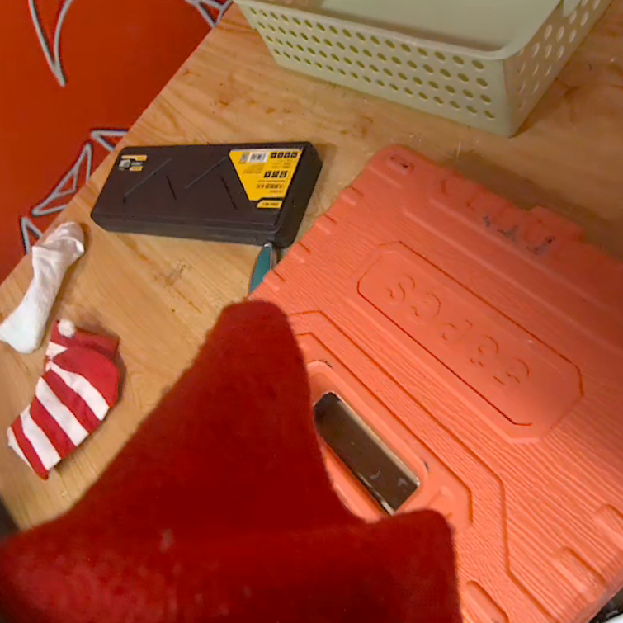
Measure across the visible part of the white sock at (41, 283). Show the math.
Physical span ~ 14.0 cm
Opposite edges: (13, 347), (70, 222)
Apparent span = sqrt((70 - 13)**2 + (347 - 222)**2) = 137 px
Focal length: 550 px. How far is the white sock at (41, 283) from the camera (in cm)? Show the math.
Distance from the camera = focal length * physical span / apparent span = 550 * 14.0 / 137 = 56.2 cm
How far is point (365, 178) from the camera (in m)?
0.395
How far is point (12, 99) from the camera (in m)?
0.623
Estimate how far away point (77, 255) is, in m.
0.605
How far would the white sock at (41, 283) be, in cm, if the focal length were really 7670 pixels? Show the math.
Distance from the camera = focal length * physical span / apparent span = 7670 * 14.0 / 137 = 783.8 cm
